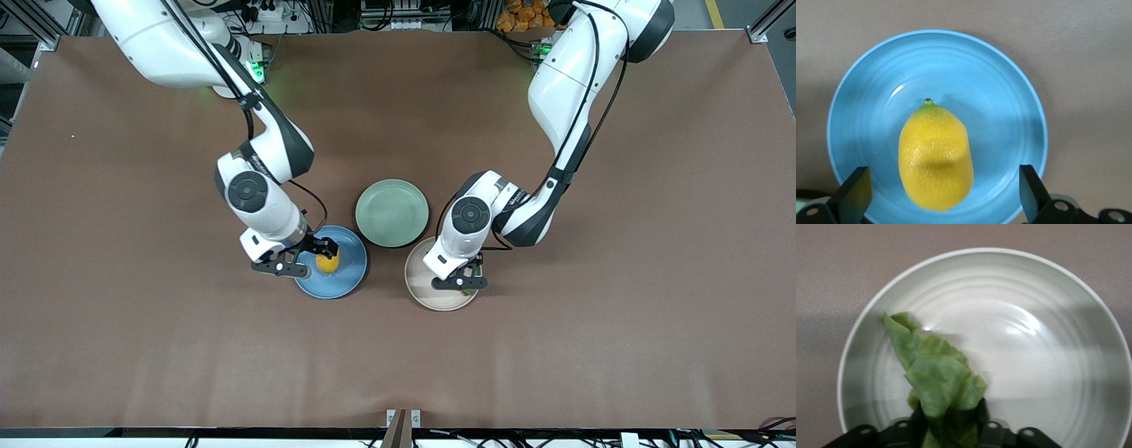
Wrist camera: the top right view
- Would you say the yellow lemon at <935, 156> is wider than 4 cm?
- Yep
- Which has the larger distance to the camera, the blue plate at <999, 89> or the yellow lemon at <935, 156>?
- The blue plate
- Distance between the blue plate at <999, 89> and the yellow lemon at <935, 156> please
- 0.082 m
